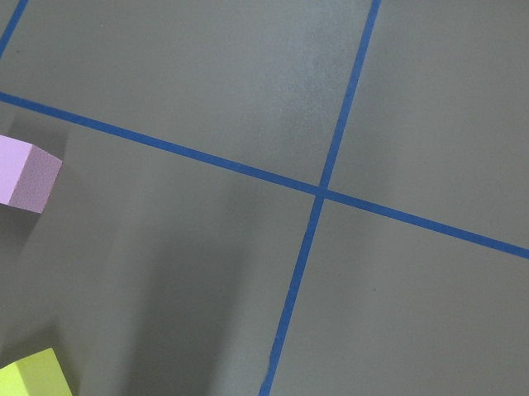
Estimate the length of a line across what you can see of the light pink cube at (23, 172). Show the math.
Real size ≈ 6.1 cm
Edge pixels: (13, 206), (32, 144)
Size in pixels = √((32 - 13)² + (206 - 144)²) = 65 px
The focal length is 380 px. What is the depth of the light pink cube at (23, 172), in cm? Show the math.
Depth = focal length · real size / size in pixels = 380 · 6.1 / 65 = 35.7 cm
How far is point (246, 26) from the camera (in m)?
0.45
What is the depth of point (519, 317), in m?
0.40
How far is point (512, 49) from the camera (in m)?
0.46
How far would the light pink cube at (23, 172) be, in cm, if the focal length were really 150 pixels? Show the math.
Depth = focal length · real size / size in pixels = 150 · 6.1 / 65 = 14.1 cm
